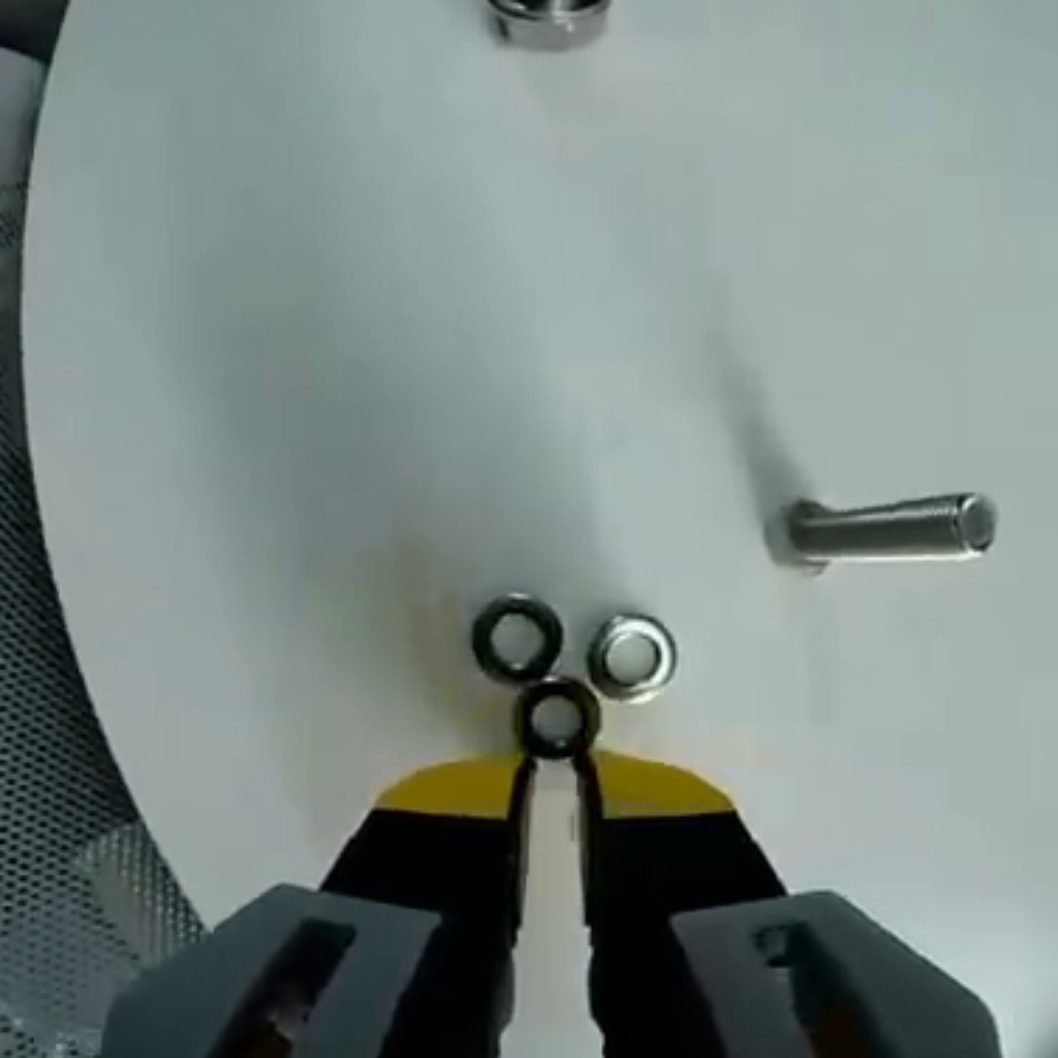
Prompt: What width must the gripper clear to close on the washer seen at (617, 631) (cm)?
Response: roughly 1.9 cm

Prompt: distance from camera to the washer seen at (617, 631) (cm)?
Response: roughly 12.1 cm

